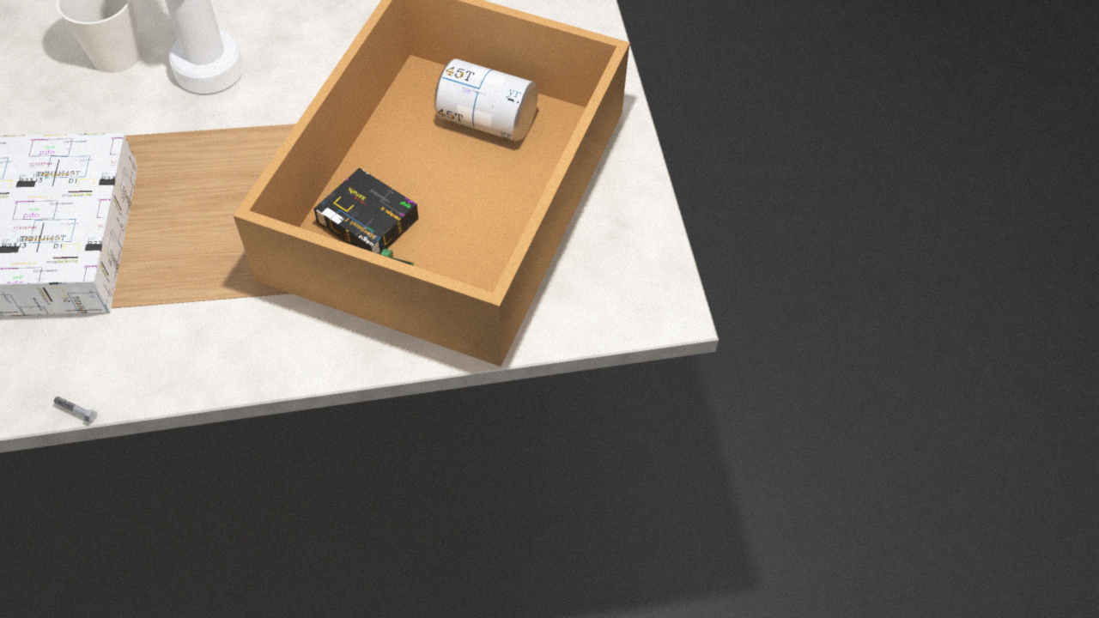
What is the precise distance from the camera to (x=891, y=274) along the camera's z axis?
6.751 ft

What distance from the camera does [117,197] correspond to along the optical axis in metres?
1.30

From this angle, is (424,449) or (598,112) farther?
(424,449)

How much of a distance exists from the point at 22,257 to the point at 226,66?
35.6 cm

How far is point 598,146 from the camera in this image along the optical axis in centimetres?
136.2

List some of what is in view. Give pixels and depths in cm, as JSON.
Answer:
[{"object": "cup", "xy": [106, 36], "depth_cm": 140.2}, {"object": "box", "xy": [366, 213], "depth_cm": 130.7}]

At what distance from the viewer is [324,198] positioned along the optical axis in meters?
1.35

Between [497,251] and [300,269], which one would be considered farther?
[497,251]

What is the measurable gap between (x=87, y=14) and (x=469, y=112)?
1.691 feet

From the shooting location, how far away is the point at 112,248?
127.4cm

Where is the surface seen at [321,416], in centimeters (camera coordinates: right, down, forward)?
(-37.3, 17.6, 187.4)

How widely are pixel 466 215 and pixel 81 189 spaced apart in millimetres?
432

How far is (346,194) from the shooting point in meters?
1.32

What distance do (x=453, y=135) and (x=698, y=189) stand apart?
0.84m

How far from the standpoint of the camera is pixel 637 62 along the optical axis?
7.657 ft

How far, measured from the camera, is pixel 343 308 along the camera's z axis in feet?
4.15

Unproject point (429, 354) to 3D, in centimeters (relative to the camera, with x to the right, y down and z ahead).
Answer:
(-13.0, 5.0, 124.5)

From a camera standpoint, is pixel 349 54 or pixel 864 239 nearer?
pixel 349 54
